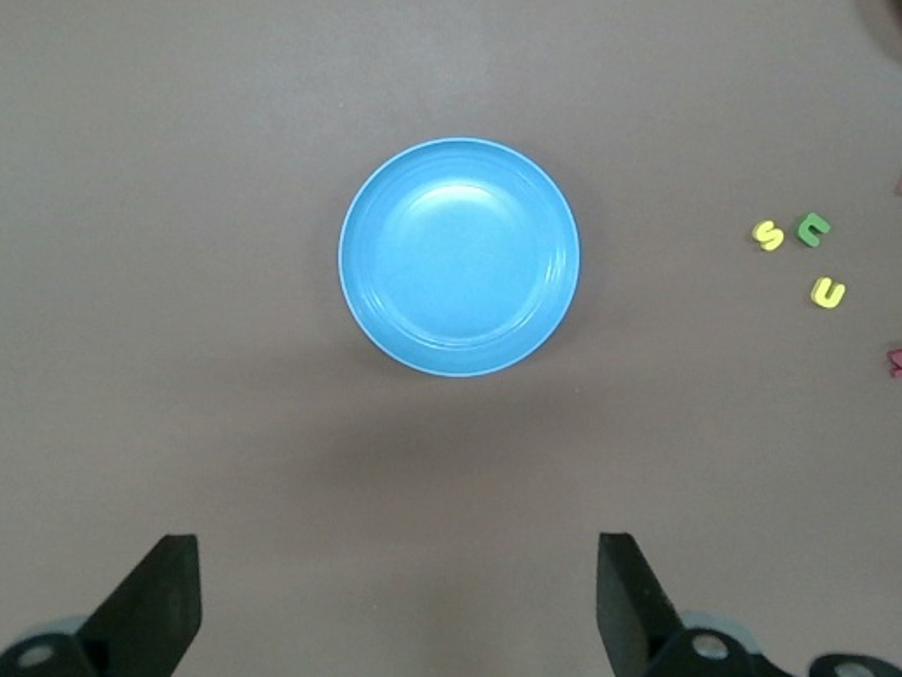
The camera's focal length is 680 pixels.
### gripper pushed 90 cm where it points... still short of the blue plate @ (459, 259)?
No.

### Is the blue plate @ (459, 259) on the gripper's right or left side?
I'm going with right.

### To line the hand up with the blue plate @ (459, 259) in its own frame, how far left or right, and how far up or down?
You'd move 2.3 cm right and 5.6 cm up.

